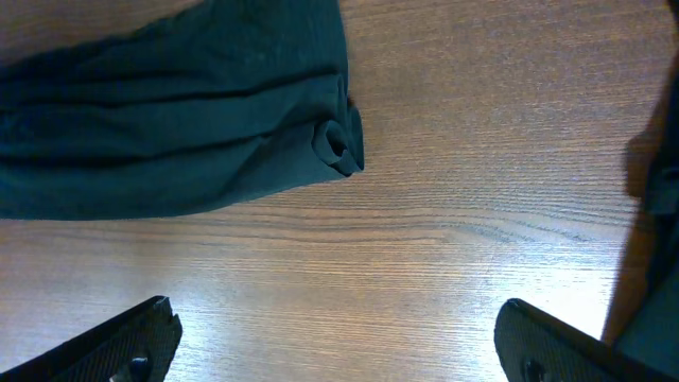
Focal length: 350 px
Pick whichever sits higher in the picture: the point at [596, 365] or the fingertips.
the fingertips
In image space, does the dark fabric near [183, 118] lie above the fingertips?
yes
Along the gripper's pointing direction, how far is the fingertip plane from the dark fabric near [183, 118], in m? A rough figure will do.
~0.22m
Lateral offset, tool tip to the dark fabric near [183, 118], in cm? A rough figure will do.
left: 13cm
